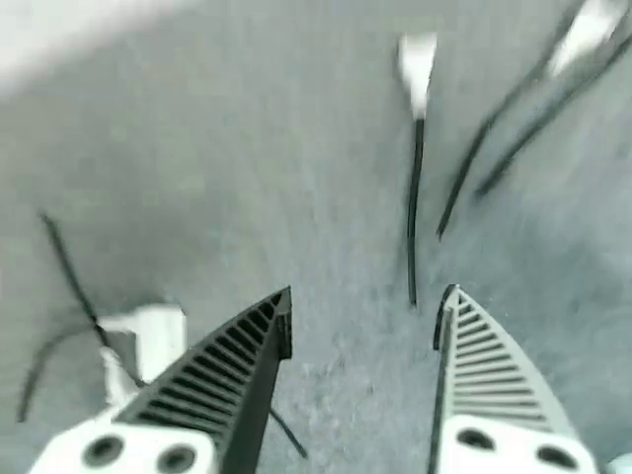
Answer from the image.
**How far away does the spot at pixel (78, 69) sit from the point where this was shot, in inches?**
The spot at pixel (78, 69) appears at a camera distance of 14.0 in.

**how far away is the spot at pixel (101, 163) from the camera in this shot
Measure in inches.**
In this image, the depth of the spot at pixel (101, 163) is roughly 13.7 in.

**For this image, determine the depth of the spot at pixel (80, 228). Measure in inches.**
In this image, the depth of the spot at pixel (80, 228) is roughly 13.8 in.

